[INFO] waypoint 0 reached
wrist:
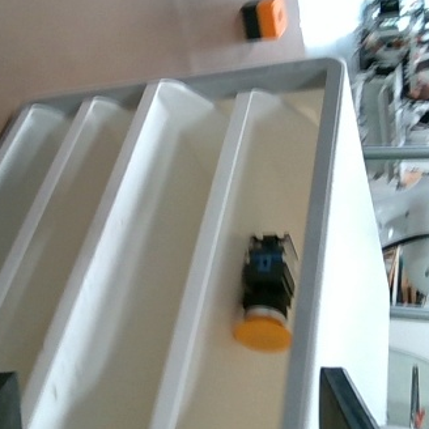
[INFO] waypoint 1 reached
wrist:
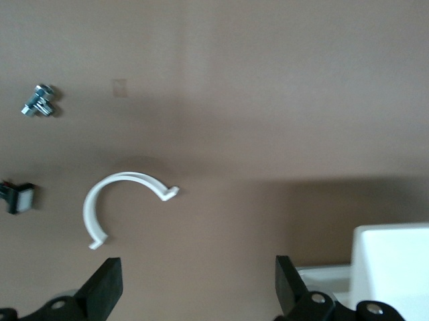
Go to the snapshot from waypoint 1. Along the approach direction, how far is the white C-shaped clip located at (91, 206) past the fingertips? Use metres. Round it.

Estimated 0.30 metres.

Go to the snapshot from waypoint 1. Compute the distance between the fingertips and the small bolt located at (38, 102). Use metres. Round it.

Roughly 0.40 metres.

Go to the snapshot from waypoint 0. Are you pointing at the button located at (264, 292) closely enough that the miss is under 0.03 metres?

no

